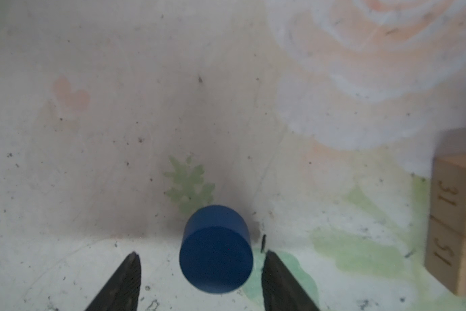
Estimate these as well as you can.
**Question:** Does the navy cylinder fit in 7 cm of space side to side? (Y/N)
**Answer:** Y

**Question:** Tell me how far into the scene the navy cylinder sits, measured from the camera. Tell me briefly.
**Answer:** The camera sees the navy cylinder at a depth of 9.0 cm.

